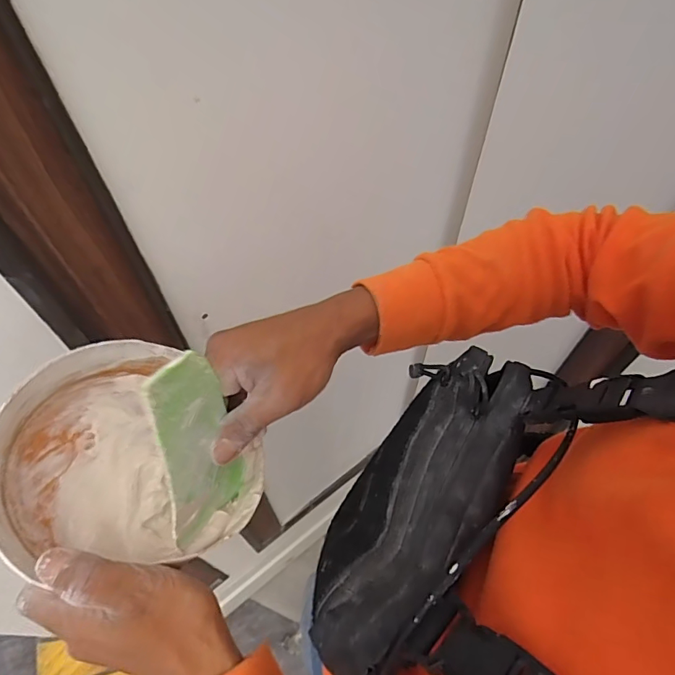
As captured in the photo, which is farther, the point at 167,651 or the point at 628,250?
the point at 628,250

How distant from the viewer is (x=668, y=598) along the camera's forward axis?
0.168m

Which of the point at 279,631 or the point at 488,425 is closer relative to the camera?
the point at 488,425

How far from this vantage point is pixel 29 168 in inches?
13.52

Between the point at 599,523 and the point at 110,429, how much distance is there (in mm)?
337

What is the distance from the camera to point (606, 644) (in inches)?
6.89

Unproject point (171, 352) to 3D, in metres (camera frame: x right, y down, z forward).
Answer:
(-0.131, 0.012, 0.367)

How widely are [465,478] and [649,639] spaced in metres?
0.127

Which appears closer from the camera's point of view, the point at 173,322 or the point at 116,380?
the point at 116,380

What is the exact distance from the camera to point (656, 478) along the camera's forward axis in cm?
21.4

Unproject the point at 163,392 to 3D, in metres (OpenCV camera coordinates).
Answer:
(-0.094, 0.030, 0.250)

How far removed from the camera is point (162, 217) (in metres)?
0.478

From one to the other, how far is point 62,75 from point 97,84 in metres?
0.025

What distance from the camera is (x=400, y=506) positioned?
0.959ft

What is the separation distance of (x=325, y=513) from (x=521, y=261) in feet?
5.054

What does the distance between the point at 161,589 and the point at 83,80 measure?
1.285 feet

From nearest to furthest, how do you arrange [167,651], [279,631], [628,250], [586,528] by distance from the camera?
1. [586,528]
2. [167,651]
3. [628,250]
4. [279,631]

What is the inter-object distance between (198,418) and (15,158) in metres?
0.231

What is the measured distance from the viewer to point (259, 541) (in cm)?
138.7

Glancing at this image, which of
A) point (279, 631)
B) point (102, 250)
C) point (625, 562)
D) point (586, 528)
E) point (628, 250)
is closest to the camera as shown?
point (625, 562)

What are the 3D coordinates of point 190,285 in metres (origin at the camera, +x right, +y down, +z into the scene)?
(-0.168, -0.058, 0.533)

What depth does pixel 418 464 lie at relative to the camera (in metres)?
0.308

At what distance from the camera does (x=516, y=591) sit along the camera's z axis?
240 millimetres
